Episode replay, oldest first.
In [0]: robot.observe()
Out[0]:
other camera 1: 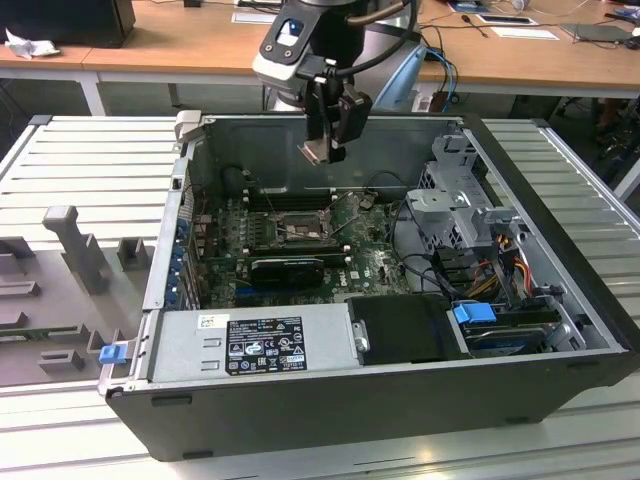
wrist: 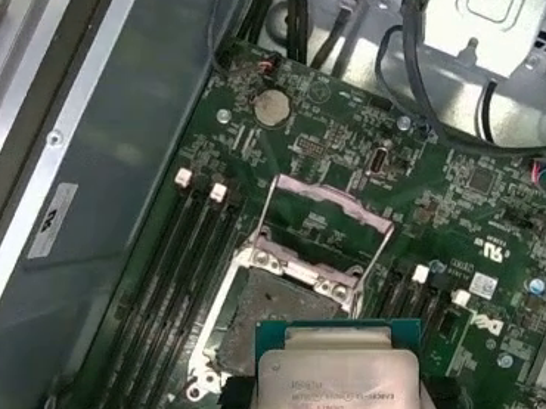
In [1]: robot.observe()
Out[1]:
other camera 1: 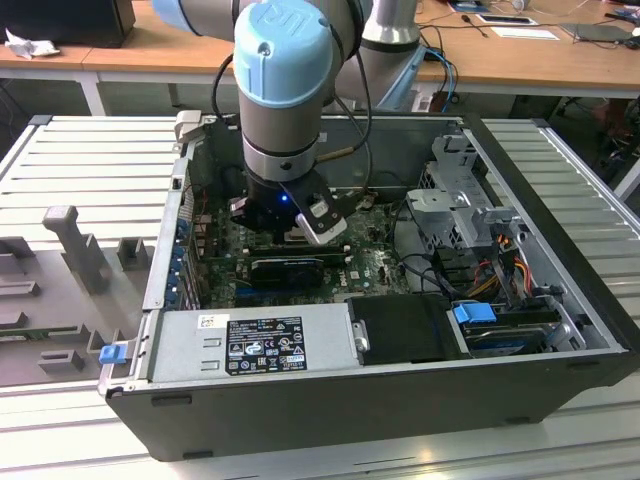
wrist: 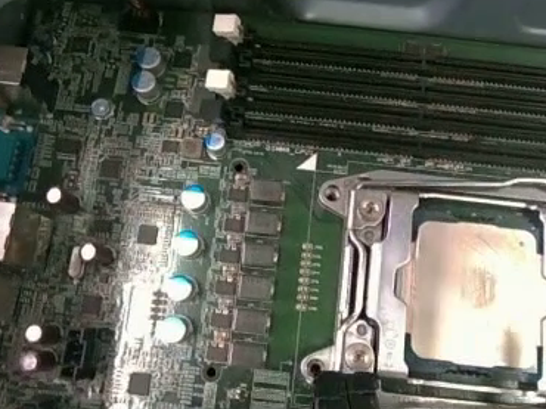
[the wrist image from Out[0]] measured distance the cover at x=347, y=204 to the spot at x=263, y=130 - 6.2 cm
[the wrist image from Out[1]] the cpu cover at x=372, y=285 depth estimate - 18.3 cm
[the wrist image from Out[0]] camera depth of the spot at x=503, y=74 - 23.9 cm
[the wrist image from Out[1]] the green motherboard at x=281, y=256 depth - 19.1 cm
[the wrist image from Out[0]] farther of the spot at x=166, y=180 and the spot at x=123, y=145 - the spot at x=166, y=180
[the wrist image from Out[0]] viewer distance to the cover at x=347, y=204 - 32.3 cm
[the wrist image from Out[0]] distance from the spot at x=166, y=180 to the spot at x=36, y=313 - 10.8 cm
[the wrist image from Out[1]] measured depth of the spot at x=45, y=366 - 17.9 cm
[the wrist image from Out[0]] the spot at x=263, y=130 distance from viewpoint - 32.7 cm
